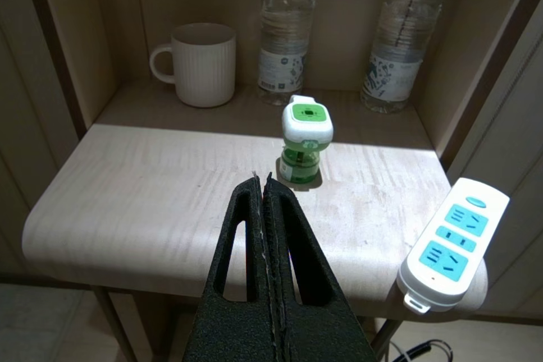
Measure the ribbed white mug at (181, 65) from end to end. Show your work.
True size ≈ 12.6 cm
Endpoints: (150, 65), (235, 65)
Apparent size = 235 − 150 = 85 px
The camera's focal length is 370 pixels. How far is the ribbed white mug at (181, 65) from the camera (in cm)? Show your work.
Depth = focal length × true size ÷ apparent size = 370 × 12.6 ÷ 85 = 54.8 cm
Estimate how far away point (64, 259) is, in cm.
38.1
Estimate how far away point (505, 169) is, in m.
0.73
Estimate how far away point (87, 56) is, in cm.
47.8
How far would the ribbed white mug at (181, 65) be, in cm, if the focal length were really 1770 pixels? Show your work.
Depth = focal length × true size ÷ apparent size = 1770 × 12.6 ÷ 85 = 262.4 cm
